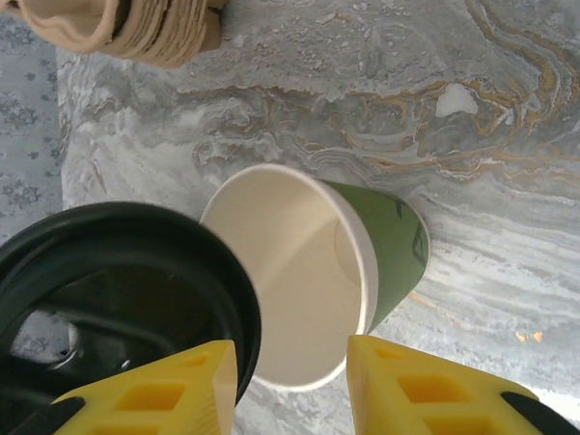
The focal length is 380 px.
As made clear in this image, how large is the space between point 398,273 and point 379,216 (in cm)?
2.5

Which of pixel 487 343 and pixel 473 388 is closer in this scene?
pixel 473 388

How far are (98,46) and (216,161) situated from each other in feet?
0.409

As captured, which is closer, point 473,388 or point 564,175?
point 473,388

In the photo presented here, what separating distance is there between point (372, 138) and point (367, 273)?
5.19 inches

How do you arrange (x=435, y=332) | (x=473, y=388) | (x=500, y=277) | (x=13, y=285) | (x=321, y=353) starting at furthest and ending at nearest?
1. (x=435, y=332)
2. (x=500, y=277)
3. (x=321, y=353)
4. (x=13, y=285)
5. (x=473, y=388)

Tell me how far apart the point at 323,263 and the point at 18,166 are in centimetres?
52.7

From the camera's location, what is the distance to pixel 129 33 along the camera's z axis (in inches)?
9.02

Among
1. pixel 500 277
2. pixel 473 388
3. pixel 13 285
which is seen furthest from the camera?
pixel 500 277

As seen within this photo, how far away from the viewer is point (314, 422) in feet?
0.911

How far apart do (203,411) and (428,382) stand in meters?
0.042

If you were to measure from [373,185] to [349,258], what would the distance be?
49mm

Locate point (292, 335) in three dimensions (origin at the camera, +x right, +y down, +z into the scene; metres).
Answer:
(0.001, 0.057, 0.184)

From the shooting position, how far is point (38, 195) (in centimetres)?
56.5

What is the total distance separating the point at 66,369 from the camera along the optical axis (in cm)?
10.4

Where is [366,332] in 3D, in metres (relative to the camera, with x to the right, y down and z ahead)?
(0.026, 0.039, 0.130)

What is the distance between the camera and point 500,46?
18.9 centimetres

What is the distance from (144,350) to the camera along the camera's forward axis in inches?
4.26

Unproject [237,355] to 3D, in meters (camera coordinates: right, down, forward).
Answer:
(-0.016, 0.043, 0.117)

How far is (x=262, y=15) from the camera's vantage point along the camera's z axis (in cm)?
28.2

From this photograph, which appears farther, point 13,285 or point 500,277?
point 500,277

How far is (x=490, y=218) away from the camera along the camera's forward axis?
0.197m

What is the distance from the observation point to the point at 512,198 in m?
0.190
